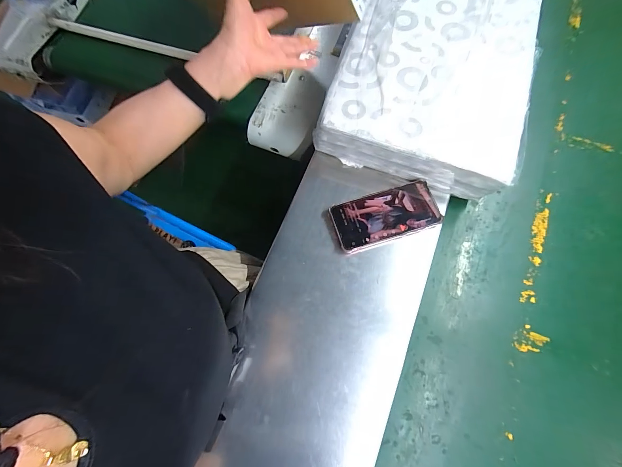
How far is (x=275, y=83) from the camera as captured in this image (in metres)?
0.637

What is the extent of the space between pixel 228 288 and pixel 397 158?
31.6 cm

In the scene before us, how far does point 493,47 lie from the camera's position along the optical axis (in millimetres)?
475

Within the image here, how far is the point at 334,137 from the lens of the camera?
44.7 centimetres

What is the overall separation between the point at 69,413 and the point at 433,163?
45.5cm

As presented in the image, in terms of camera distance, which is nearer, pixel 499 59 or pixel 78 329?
pixel 78 329

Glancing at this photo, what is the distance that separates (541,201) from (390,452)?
1.531 feet

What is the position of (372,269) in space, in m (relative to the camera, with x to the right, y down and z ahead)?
(0.093, 0.055, 0.437)

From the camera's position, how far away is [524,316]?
17.21 inches

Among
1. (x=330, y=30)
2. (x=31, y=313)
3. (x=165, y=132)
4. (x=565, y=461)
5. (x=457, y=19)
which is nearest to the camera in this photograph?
(x=31, y=313)

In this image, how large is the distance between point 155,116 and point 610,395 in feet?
2.297

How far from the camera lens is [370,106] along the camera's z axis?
1.432 feet

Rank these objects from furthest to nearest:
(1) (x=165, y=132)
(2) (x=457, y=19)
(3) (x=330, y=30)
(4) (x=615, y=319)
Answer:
(3) (x=330, y=30)
(2) (x=457, y=19)
(4) (x=615, y=319)
(1) (x=165, y=132)

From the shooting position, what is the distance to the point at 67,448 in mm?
150

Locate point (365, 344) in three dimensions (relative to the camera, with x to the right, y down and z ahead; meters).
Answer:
(0.077, 0.156, 0.406)

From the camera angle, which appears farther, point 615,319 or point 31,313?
point 615,319

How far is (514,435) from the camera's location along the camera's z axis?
1.276 feet

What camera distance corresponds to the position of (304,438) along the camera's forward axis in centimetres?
36.9

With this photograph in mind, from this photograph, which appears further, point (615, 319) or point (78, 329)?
point (615, 319)

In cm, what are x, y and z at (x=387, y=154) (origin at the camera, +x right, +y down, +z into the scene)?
(11.8, -12.0, 44.1)

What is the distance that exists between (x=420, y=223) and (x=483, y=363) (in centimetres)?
22.1

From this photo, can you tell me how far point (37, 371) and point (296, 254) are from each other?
32.1 centimetres

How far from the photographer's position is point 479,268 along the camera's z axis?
460 mm
